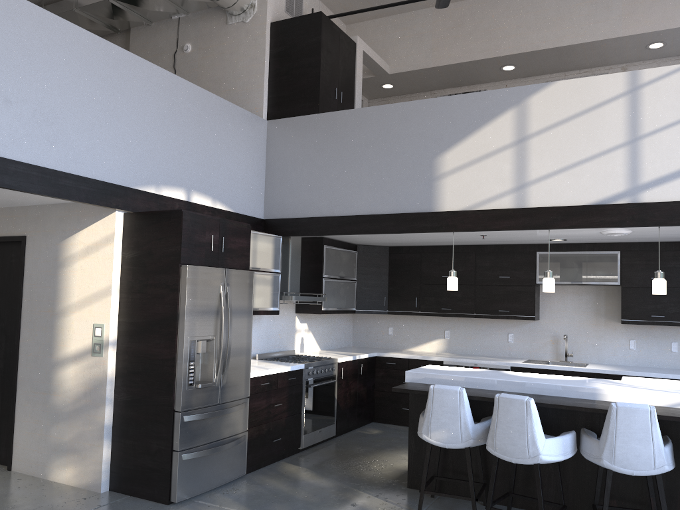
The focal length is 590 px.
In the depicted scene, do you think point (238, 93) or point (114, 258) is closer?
point (114, 258)

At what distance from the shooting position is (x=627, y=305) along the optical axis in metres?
6.53

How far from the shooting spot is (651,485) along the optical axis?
4.00 m

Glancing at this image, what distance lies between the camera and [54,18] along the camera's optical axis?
4.16 meters

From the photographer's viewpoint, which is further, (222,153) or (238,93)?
(238,93)

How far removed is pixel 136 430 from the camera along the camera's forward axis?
4.51 meters

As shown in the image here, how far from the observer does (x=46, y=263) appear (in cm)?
500

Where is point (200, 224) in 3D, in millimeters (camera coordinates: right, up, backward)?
(-1092, 314, -4620)

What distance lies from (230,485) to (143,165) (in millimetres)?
2734

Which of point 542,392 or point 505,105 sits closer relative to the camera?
point 542,392

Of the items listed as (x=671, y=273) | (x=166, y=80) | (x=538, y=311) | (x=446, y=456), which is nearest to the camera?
(x=446, y=456)

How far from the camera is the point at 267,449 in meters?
5.37

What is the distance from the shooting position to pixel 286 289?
6390 millimetres

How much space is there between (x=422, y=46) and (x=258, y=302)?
4249 mm

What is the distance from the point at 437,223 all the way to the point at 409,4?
3.74 m

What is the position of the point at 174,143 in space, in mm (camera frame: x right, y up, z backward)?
(-1470, 1068, -5224)

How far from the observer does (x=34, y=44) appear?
4025 mm

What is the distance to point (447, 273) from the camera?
24.6 ft

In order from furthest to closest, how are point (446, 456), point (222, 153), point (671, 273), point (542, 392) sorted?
point (671, 273) → point (222, 153) → point (446, 456) → point (542, 392)

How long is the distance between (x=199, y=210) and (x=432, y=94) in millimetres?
4493

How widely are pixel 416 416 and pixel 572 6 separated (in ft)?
17.0

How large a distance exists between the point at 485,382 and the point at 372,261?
338 centimetres

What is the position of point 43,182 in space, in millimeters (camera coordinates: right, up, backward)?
(-2045, 560, -4062)
